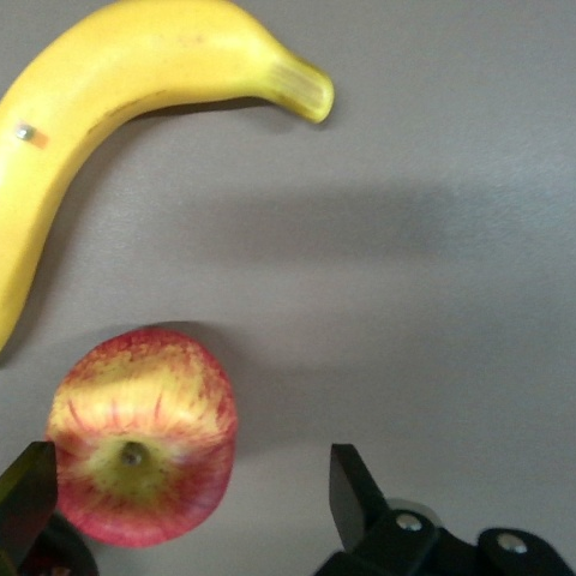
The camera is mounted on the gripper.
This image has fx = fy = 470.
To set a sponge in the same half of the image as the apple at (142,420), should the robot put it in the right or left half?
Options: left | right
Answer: left
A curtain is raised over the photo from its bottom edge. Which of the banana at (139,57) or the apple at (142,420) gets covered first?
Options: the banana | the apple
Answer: the apple
